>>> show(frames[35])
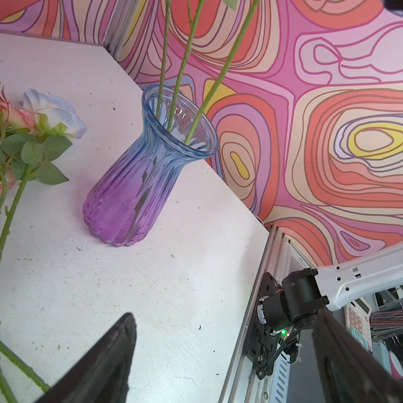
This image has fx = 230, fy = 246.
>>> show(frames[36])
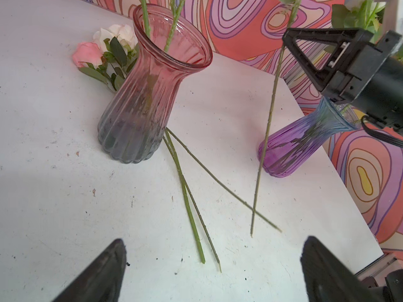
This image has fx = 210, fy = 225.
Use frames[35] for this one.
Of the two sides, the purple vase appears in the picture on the left.
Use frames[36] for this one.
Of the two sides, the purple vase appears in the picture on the right.
